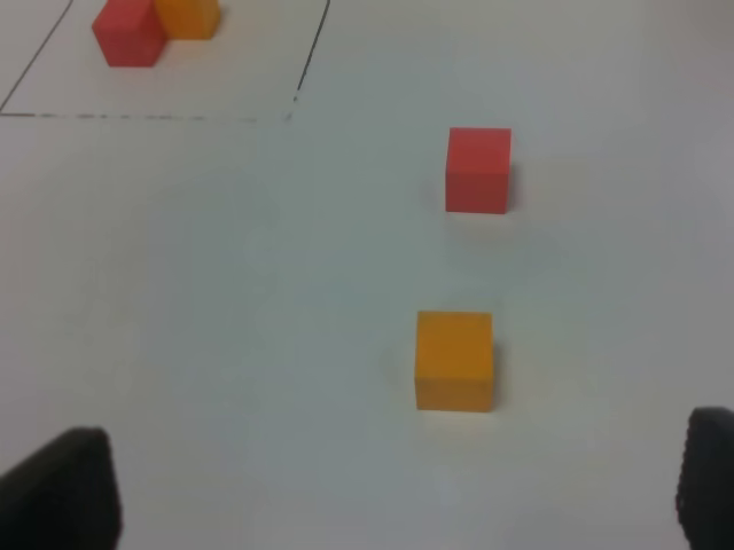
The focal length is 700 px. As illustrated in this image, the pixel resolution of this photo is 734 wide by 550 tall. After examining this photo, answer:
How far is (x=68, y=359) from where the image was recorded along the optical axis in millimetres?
417

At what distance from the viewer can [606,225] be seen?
1.512ft

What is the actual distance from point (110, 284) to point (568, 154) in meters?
0.327

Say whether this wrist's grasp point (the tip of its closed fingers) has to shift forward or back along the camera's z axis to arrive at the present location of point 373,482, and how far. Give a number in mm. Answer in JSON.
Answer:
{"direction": "forward", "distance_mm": 241}

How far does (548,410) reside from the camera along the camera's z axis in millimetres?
381

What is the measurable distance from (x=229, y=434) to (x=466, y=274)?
0.174m

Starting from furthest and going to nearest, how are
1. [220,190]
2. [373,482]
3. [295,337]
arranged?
[220,190], [295,337], [373,482]

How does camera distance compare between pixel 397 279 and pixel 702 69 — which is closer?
pixel 397 279

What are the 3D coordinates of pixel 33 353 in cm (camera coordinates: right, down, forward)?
(-20.0, 4.6, 42.1)

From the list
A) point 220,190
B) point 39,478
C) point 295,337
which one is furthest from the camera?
point 220,190

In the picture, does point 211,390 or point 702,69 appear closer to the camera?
point 211,390

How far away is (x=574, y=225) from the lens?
462mm

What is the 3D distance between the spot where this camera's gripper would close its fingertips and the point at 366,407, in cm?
27.2

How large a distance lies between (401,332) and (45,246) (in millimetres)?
250

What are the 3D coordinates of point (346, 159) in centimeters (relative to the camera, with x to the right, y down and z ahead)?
(-1.7, -8.5, 51.2)

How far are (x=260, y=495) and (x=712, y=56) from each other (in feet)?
1.584

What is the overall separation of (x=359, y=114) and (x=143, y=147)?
166 millimetres

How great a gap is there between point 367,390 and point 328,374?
0.98 inches

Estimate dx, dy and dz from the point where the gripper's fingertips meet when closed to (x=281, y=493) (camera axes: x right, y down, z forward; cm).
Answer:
(-4.8, 8.2, 24.0)

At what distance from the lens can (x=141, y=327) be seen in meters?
0.429

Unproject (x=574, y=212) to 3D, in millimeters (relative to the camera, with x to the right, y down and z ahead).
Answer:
(137, -42, 469)

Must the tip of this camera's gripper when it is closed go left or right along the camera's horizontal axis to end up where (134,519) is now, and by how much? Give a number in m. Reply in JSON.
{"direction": "left", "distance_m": 0.121}

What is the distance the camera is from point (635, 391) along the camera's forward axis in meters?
0.387

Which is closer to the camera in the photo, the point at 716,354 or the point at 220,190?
the point at 716,354

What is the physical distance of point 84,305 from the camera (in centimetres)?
44.1

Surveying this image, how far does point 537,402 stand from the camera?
0.385 metres

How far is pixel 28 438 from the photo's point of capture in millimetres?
387
